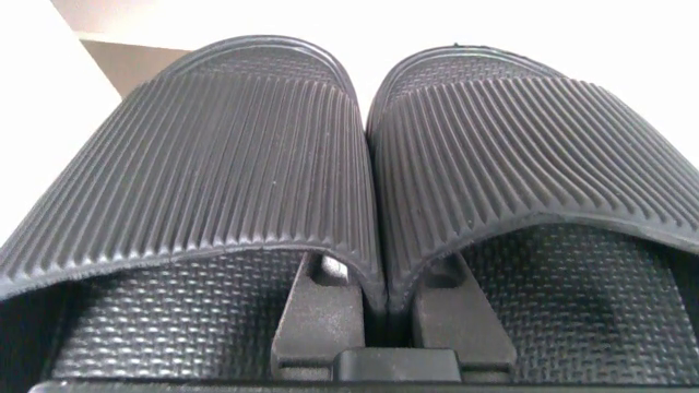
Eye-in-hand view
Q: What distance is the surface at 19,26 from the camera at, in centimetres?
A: 25.6 cm
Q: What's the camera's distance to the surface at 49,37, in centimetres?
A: 26.9 cm
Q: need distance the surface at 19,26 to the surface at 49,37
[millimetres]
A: 17 mm
